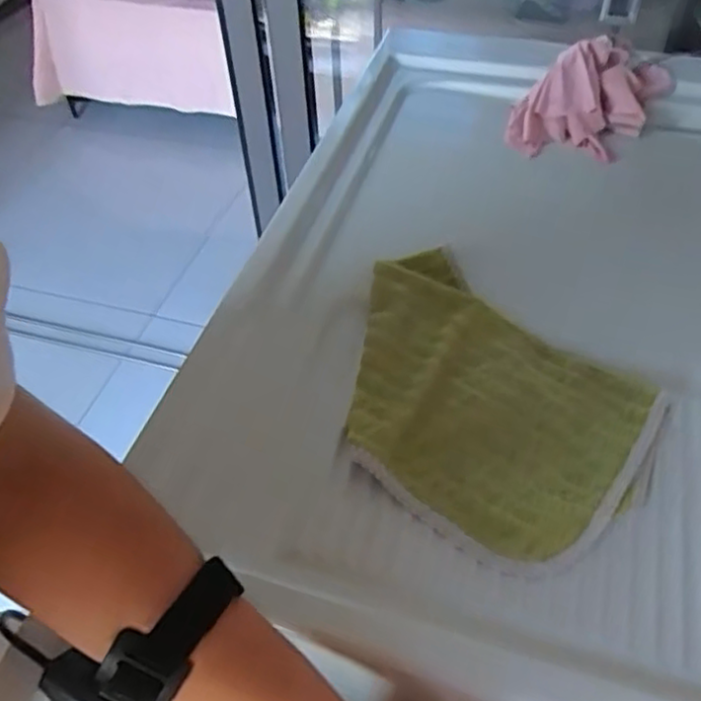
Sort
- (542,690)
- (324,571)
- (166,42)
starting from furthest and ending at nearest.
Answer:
1. (166,42)
2. (324,571)
3. (542,690)

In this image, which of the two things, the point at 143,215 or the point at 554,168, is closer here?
the point at 554,168

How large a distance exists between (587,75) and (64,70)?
1948 mm

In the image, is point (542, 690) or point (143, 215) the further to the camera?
point (143, 215)

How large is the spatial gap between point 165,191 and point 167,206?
5.3cm

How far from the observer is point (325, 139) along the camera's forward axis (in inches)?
39.98

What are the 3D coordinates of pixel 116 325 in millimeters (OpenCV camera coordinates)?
(-608, -66, 1777)

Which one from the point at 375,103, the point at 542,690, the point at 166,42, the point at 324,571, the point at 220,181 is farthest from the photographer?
the point at 220,181

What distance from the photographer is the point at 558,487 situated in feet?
1.429

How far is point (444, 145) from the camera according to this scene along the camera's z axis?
1017mm

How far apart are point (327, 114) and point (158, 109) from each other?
4.785 ft

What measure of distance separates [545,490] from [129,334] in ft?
4.920

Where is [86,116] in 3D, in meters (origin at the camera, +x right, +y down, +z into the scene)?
(-0.908, -0.803, 2.349)

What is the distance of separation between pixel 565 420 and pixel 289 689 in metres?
0.259

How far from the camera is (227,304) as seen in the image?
111.4 cm

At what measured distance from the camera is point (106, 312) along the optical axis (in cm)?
179.3

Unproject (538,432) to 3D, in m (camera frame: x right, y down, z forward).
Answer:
(0.127, 0.056, 0.462)

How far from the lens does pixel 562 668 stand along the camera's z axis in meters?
0.371

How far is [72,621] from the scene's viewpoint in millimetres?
307

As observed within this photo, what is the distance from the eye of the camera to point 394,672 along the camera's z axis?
14.73 inches

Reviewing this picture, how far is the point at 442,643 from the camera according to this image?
14.89 inches

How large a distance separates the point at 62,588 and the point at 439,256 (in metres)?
0.374
